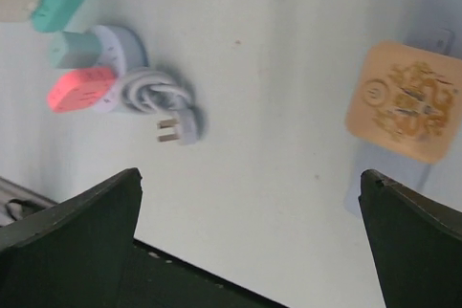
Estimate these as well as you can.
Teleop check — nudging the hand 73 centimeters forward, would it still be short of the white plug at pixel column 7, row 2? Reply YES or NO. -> NO
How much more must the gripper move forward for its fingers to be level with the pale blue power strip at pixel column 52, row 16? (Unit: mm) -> 327 millimeters
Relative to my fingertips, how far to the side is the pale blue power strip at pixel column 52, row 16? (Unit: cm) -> left: 25.3 centimeters
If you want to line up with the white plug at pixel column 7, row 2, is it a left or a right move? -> left
